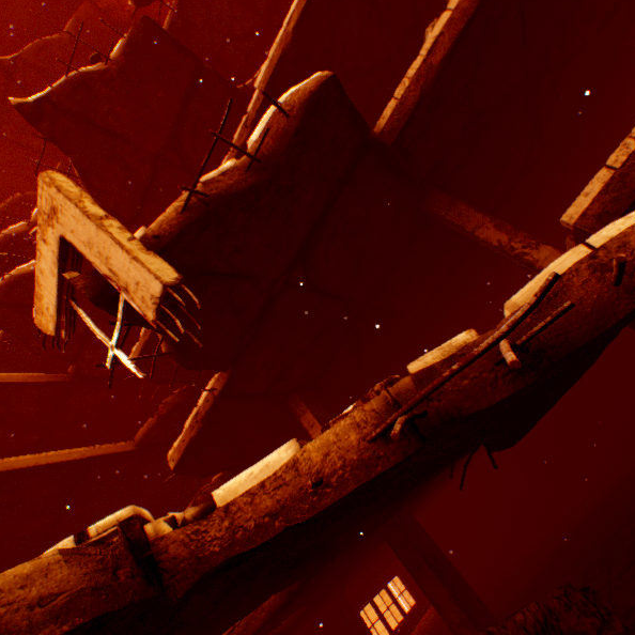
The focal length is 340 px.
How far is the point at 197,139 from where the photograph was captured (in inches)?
360

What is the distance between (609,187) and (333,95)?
2807 mm

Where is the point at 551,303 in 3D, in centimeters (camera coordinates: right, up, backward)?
(129, 8, -188)

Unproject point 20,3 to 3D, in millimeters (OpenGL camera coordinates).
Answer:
(-10054, 10641, -11797)

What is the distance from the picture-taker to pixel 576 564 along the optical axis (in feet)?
21.1

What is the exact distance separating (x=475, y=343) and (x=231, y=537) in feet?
5.39

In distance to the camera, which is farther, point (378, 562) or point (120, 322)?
point (378, 562)

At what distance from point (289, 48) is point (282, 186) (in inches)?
163

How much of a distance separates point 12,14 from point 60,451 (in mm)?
14558

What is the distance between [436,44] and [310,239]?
2942mm

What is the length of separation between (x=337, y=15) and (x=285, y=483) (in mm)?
8039

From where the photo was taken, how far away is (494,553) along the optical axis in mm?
11413

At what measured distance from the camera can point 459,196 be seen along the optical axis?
700cm

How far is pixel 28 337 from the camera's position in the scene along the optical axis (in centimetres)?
960

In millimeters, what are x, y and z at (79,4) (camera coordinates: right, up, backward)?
(-8609, 11326, -12565)

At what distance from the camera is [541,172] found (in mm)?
8454

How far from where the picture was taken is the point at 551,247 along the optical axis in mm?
4949

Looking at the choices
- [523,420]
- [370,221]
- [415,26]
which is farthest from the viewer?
[415,26]

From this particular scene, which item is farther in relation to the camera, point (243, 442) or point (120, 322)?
point (243, 442)

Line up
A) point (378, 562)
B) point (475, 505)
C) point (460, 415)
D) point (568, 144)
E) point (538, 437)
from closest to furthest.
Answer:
point (460, 415) → point (568, 144) → point (538, 437) → point (475, 505) → point (378, 562)

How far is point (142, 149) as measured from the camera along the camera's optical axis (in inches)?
335

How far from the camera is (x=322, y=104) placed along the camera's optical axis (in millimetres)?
3643

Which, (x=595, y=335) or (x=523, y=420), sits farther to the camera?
(x=523, y=420)
